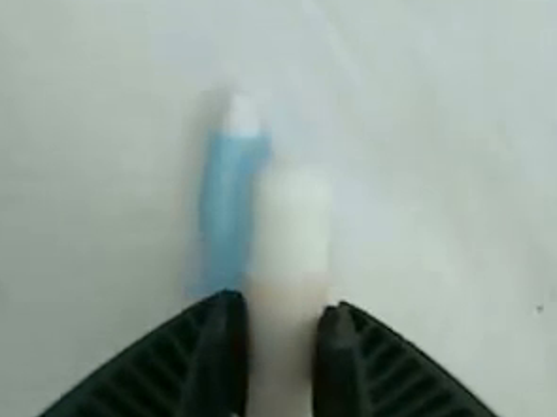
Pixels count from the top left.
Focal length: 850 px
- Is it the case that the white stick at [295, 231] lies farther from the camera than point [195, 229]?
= no
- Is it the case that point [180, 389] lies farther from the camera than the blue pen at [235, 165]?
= no
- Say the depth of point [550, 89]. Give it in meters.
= 0.140
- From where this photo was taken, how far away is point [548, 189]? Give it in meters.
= 0.144
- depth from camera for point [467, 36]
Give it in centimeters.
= 13.9
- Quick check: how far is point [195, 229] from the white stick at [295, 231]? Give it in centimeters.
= 2.9
